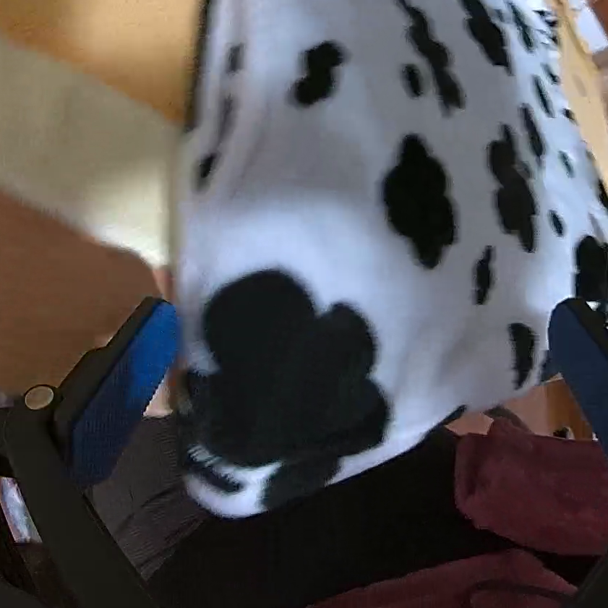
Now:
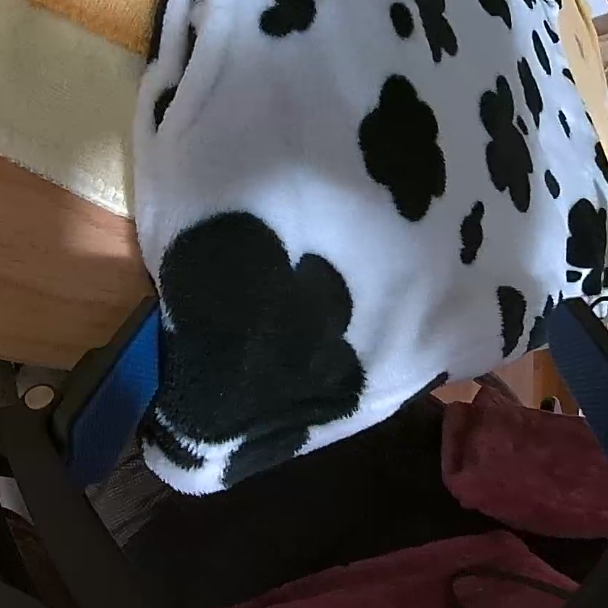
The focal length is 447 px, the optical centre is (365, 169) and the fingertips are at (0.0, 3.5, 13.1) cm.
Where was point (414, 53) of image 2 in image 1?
[426, 110]
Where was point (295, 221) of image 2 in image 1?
[325, 274]
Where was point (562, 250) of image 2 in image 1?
[569, 285]
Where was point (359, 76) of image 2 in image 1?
[379, 137]
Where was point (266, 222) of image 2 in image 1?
[299, 276]
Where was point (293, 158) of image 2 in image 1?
[323, 217]
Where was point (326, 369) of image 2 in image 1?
[353, 405]
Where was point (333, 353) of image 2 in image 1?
[359, 391]
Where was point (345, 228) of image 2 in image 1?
[370, 278]
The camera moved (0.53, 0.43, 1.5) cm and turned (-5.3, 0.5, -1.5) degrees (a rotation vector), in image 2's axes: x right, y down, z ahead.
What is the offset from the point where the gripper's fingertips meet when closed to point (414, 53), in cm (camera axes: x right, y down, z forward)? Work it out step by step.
Match in image 1: (426, 110)
Lens distortion: too large to triangulate
Estimated depth: about 18.5 cm
Right of the camera: about 2.1 cm
Down from the camera: about -5.0 cm
From the fingertips = (right, down, depth) - fingertips = (2.1, -5.0, 18.5) - (0.0, 3.5, 13.1) = (2.1, -8.5, 5.4) cm
Between the fingers? no
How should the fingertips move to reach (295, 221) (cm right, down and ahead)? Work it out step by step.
Match in image 1: (325, 274)
Lens distortion: small
Without the rotation = (325, 274) rotated by (5.3, -0.5, 1.5) degrees = (320, 230)
Disparity in x = 320 - 295 = 25 px
Pixels from centre = 320 - 365 = -45 px
Depth = (focal length * move right - pixels from centre * move ahead) / disparity = (447 * 0.53 - (-45) * 1.5) / 25 = (236.91 - (-67.5)) / 25 = 304.41 / 25 = 12.2 cm
Right of the camera = (x - centre x) * depth / focal length = (295 - 365) * 12.2 / 447 = -1.9 cm
Down from the camera = (y - centre y) * depth / focal length = (221 - 169) * 12.2 / 447 = 1.4 cm
From the fingertips = (right, down, depth) - fingertips = (-1.9, 1.4, 12.2) - (0.0, 3.5, 13.1) = (-1.9, -2.1, -0.9) cm
Between the fingers? no
